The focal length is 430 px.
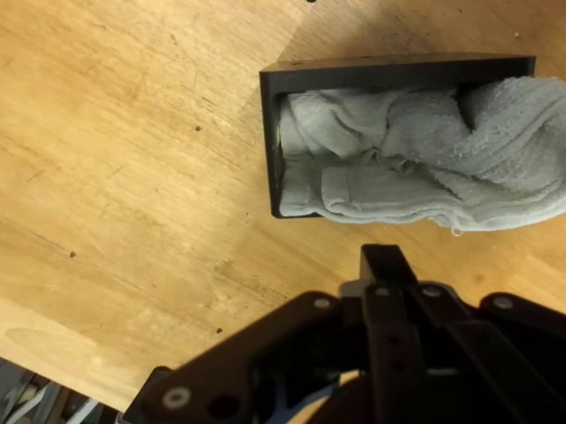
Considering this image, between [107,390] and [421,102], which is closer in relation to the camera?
[421,102]

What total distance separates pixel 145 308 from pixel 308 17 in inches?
11.76

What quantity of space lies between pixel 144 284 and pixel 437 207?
0.959ft

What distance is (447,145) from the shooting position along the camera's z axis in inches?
8.37

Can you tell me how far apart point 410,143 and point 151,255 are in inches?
10.42

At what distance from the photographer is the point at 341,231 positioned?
38.3 centimetres

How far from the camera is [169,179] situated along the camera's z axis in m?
0.374

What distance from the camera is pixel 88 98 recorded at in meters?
0.353

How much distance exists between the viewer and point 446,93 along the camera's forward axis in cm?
23.7

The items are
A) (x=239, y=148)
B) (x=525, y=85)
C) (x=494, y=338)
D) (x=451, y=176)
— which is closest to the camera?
(x=494, y=338)

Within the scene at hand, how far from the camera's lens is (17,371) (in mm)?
1074

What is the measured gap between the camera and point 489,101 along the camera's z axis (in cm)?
20.5

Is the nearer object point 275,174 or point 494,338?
point 494,338

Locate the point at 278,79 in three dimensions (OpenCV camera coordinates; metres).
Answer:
(-0.002, -0.064, 0.209)

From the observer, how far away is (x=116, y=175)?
1.229ft

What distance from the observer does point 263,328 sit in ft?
0.355

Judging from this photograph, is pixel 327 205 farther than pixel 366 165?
No

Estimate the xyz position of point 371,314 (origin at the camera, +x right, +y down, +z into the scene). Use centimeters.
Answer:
(2.3, 2.6, 11.0)

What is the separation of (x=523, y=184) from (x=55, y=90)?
1.119 feet

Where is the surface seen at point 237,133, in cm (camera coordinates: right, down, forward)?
(-3.7, -6.4, 35.7)

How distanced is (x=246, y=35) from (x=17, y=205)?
0.813 ft

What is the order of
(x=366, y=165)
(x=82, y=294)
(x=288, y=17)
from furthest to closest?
1. (x=82, y=294)
2. (x=288, y=17)
3. (x=366, y=165)

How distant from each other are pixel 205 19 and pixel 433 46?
173 mm
